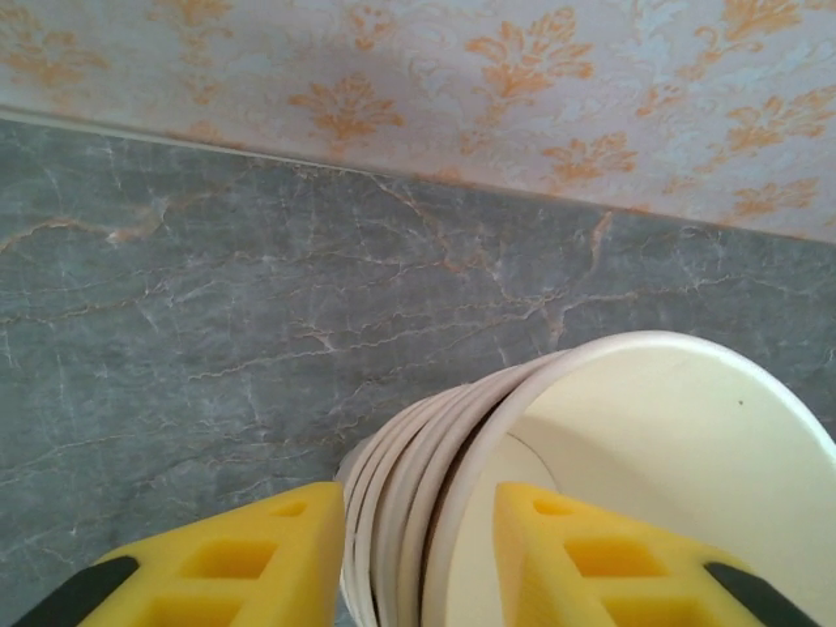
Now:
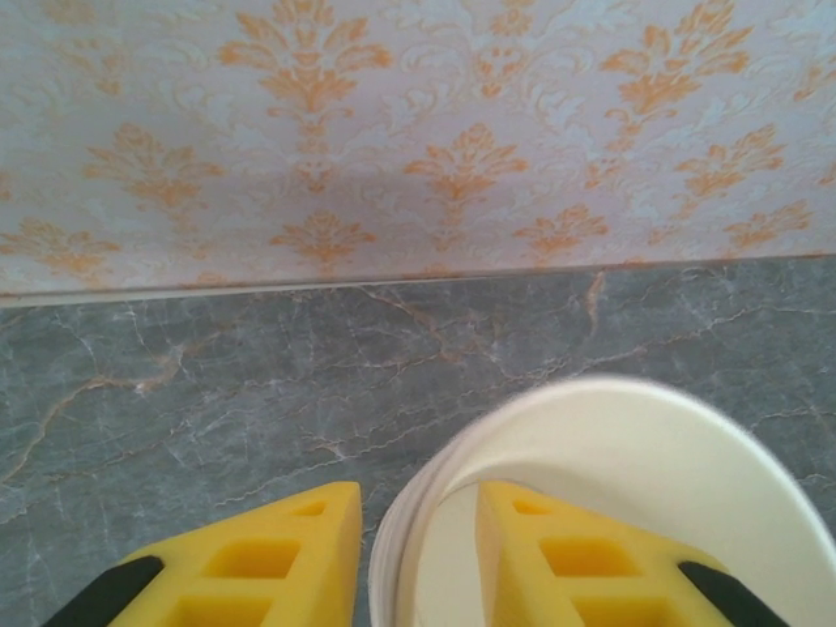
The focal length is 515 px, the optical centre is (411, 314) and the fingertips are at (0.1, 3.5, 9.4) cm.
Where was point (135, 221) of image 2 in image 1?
[137, 34]
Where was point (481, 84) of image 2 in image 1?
out of view
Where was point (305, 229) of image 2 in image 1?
[332, 93]
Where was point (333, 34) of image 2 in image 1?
out of view
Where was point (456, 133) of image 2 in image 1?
[539, 14]
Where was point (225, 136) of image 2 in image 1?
out of view
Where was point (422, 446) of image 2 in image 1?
[414, 351]
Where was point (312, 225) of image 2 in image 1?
[343, 90]
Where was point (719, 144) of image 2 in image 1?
[780, 96]
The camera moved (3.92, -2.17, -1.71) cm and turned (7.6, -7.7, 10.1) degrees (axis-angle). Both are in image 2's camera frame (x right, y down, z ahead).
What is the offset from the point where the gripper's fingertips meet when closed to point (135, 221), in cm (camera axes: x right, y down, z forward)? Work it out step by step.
Same point in image 1: (137, 34)
Lens distortion: small
With the camera's turn undone = (137, 34) rotated by (-7.6, 7.7, -10.1) degrees = (198, 170)
Shift in x = 198 - 135 = 63 px
Pixels from centre = 198 - 411 = -213 px
Depth = (focal length * move right - pixels from centre * move ahead) / shift = (515 * 3.92 - (-213) * (-1.71)) / 63 = (2018.8 - 364.23) / 63 = 1654.57 / 63 = 26.3 cm
Right of the camera ≈ -14.3 cm
Down from the camera ≈ -4.8 cm
Offset = (right, down, depth) - fingertips = (-14.3, -4.8, 26.3) - (0.1, 3.5, 9.4) = (-14.4, -8.3, 16.9) cm
Would closing now pinch that exact spot? no
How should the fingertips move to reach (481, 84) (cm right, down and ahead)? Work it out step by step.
Same point in image 1: out of view, so can't triangulate
Estimated depth ≈ 20.1 cm
Right of the camera = (x - centre x) * depth / focal length = (481 - 411) * 20.1 / 515 = 2.7 cm
Down from the camera = (y - centre y) * depth / focal length = (84 - 314) * 20.1 / 515 = -9.0 cm
Offset = (right, down, depth) - fingertips = (2.7, -9.0, 20.1) - (0.1, 3.5, 9.4) = (2.6, -12.5, 10.7) cm
Would closing now pinch that exact spot? no
